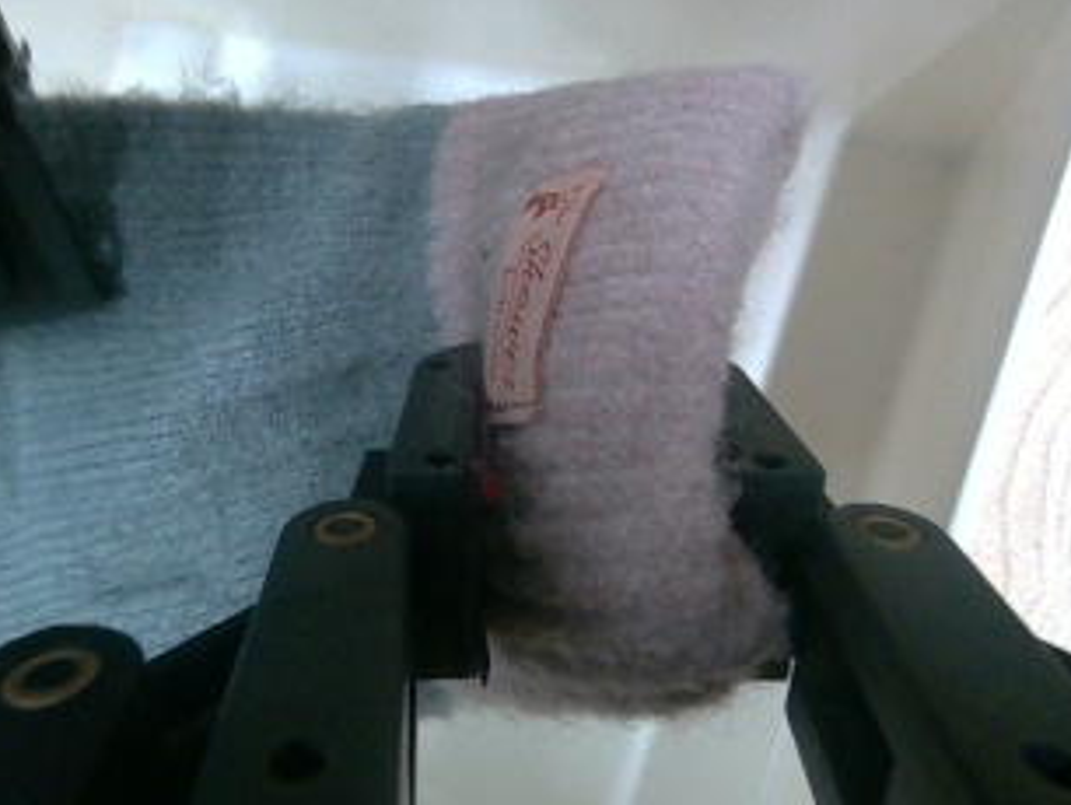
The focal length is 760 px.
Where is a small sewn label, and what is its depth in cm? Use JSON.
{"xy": [540, 295], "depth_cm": 9.2}
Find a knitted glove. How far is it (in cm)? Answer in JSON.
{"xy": [194, 421], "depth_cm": 11.5}
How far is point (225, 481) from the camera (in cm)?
11.3
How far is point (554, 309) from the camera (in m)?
0.090
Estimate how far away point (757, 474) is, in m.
0.074
